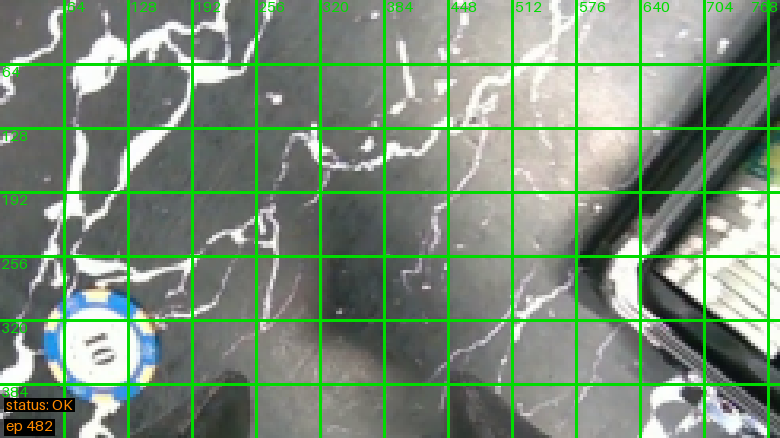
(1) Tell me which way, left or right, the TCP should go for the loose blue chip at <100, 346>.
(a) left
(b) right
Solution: a
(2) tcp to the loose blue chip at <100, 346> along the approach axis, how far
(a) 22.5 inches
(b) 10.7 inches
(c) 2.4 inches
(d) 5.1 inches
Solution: c
